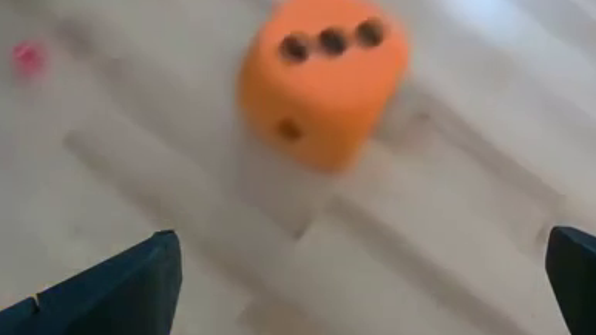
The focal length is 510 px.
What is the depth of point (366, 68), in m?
0.274
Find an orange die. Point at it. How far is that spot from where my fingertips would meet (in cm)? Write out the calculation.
Where the fingertips would meet: pixel (380, 258), depth ≈ 10.9 cm
Orange die: pixel (328, 54), depth ≈ 27.3 cm
Ahead = object depth - fingertip depth = 27.3 - 10.9 = 16.4 cm
Right of the fingertips ≈ -1.3 cm
Down from the fingertips ≈ -8.2 cm
Straight-line distance = √(ahead² + right² + down²) = √(16.4² + (-1.3)² + (-8.2)²) = 18.4 cm
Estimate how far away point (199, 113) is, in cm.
33.5
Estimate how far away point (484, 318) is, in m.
0.322
